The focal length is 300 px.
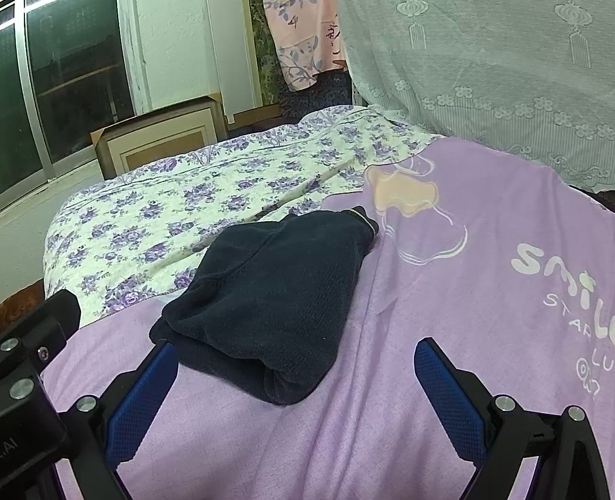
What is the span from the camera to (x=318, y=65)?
104.7cm

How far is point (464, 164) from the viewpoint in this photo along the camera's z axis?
542 millimetres

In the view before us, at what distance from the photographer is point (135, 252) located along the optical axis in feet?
1.233

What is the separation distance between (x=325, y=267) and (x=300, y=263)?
0.024 m

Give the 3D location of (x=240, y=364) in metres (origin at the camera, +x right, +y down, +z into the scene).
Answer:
(-0.053, 0.092, 0.219)

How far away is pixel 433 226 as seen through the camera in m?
0.394

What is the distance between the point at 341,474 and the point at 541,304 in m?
0.284

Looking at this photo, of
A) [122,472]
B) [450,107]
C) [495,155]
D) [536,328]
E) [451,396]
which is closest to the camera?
[451,396]

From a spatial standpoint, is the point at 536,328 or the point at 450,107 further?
the point at 450,107

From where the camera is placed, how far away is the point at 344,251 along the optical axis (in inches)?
11.21

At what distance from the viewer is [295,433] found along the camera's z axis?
181 mm

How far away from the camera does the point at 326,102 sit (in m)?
1.198

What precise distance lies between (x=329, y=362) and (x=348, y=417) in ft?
0.154

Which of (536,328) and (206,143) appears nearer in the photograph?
(536,328)

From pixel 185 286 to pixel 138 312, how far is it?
0.067 m

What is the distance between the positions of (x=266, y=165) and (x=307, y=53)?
0.854 meters

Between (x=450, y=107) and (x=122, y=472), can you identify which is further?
(x=450, y=107)

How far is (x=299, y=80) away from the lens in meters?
1.211

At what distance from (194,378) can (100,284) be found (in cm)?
20.2

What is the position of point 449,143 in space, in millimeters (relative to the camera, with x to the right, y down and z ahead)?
(345, -259, 621)

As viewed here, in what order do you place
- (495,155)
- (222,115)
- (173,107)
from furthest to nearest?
1. (222,115)
2. (173,107)
3. (495,155)

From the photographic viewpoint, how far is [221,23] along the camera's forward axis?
3.538 feet

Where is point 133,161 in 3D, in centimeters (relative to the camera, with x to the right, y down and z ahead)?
(-79.4, -41.5, 113.6)
